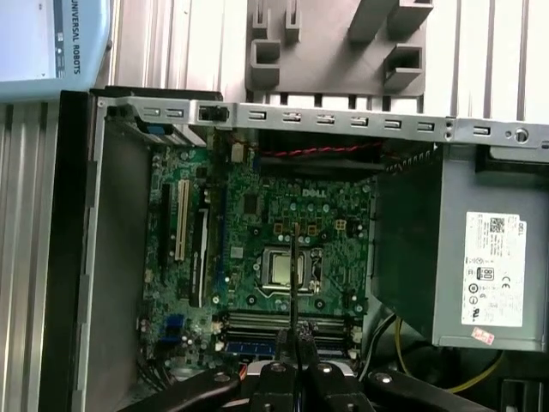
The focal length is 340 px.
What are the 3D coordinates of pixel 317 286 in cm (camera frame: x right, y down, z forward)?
(4.9, 8.3, 37.2)

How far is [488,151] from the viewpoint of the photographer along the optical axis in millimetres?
225

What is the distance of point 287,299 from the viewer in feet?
1.23

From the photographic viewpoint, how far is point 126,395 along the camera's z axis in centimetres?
34.5

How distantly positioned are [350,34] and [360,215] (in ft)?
0.67

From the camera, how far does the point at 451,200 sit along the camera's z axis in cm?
23.5

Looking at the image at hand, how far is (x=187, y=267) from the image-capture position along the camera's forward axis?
14.69 inches

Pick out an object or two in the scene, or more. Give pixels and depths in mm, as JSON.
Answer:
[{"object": "motherboard", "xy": [258, 215], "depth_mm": 376}, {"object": "grey power supply", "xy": [412, 249], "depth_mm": 279}]

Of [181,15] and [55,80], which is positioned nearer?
[55,80]

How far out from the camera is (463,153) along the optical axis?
0.23 meters

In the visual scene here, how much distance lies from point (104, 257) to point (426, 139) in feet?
0.79

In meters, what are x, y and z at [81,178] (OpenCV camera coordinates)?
(-0.125, -0.021, 0.220)

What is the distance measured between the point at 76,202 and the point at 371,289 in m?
0.30

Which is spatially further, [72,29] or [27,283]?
[27,283]

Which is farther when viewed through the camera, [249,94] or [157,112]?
[249,94]

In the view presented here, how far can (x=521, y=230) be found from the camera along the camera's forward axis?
0.768 feet

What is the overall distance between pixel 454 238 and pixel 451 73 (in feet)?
0.84

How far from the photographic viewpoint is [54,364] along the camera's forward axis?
0.22 meters
